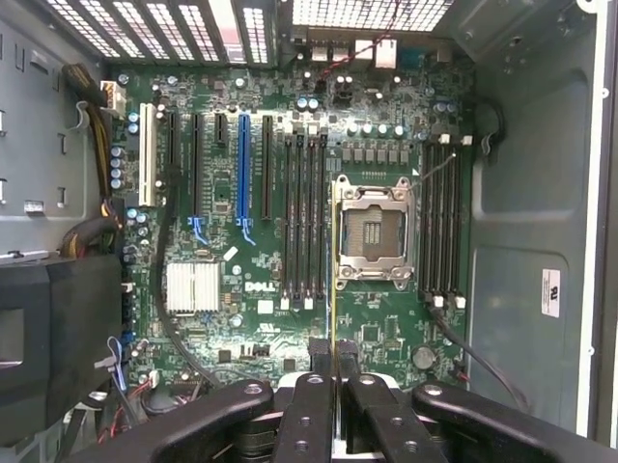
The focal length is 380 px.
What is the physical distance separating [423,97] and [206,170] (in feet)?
0.679

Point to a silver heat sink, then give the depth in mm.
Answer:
(194, 285), 333 mm

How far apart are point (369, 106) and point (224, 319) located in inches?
9.14

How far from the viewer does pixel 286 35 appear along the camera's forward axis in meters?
0.311

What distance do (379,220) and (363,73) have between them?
0.436 ft

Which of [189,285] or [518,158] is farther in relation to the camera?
[189,285]

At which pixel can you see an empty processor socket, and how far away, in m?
(372, 234), 0.344 m

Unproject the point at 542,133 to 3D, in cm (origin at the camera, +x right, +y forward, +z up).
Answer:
(16.2, 26.1, 7.1)

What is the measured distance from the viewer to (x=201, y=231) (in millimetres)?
331

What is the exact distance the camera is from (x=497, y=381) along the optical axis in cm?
30.4

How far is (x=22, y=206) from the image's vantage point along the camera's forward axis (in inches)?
9.14

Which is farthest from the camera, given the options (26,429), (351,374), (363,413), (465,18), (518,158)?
(518,158)

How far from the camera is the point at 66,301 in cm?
23.4

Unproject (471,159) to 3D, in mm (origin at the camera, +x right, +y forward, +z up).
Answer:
(152, 351, 71)

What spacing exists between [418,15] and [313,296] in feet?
0.784

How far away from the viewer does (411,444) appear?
75 mm

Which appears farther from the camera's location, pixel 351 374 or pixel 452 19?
pixel 452 19

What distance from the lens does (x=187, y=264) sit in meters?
0.332

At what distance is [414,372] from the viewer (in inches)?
13.96
